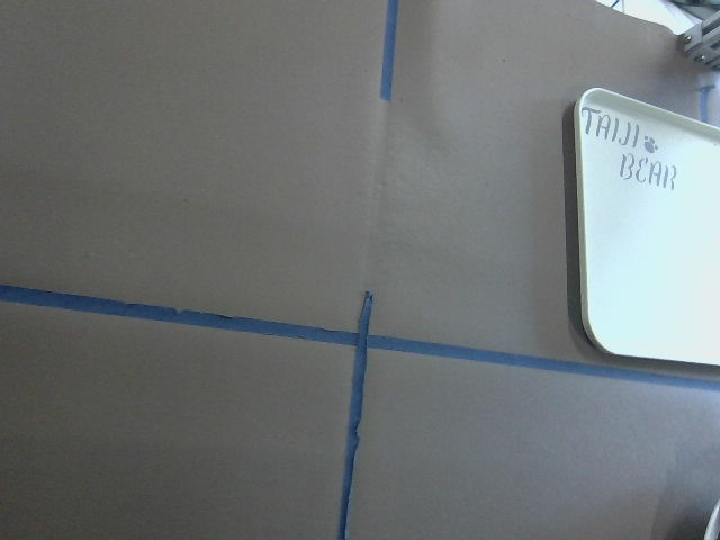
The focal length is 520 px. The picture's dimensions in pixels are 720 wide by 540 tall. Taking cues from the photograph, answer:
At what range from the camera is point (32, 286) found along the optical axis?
333 millimetres

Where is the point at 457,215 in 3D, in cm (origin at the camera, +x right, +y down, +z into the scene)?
(8.4, -5.0, 45.4)

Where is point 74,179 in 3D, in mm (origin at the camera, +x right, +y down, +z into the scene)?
(-193, -63, 354)

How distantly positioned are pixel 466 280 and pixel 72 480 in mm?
319

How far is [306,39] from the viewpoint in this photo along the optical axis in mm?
435

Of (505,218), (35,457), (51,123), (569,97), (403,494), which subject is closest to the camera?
(35,457)

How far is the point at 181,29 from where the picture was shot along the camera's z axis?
399 millimetres

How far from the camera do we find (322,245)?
15.98 inches

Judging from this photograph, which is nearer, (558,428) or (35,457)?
(35,457)

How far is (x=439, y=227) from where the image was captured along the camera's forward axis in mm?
446

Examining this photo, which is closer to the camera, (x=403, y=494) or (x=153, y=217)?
(x=153, y=217)

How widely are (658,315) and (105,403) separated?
0.489 metres

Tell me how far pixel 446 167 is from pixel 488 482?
265mm

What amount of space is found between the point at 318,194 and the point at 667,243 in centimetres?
36.9

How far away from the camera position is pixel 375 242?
422 mm

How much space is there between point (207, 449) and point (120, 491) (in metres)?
0.056

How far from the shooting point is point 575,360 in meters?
0.469

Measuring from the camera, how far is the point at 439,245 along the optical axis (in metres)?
0.443

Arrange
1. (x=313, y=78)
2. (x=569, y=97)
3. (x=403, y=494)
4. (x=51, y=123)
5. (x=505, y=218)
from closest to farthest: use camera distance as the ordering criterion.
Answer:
(x=51, y=123)
(x=403, y=494)
(x=313, y=78)
(x=505, y=218)
(x=569, y=97)

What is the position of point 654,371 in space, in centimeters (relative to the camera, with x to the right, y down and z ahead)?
(28.0, 9.4, 49.8)

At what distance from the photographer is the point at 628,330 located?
19.38 inches

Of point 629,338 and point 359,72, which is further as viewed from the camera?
point 629,338
